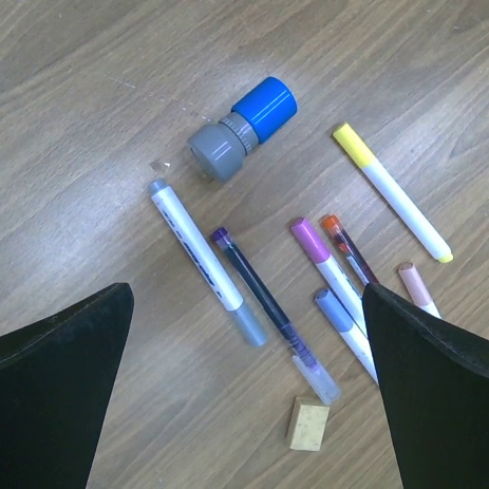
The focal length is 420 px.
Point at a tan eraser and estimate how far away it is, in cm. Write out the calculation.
Position in the image: (308, 417)
Edge pixels: (301, 450), (313, 398)
Span in the image = sqrt((313 - 301)^2 + (450 - 398)^2) = 53 px
Real span: about 3.6 cm
Distance from the camera = focal length * real span / span in the image = 420 * 3.6 / 53 = 28.5 cm
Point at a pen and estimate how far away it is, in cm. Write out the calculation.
Position in the image: (163, 195)
Edge pixels: (154, 182), (260, 344)
Span in the image = sqrt((260 - 154)^2 + (344 - 182)^2) = 194 px
Real span: about 12.1 cm
Distance from the camera = focal length * real span / span in the image = 420 * 12.1 / 194 = 26.2 cm
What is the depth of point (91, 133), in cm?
24.1
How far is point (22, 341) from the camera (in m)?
0.09
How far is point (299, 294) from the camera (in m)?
0.28
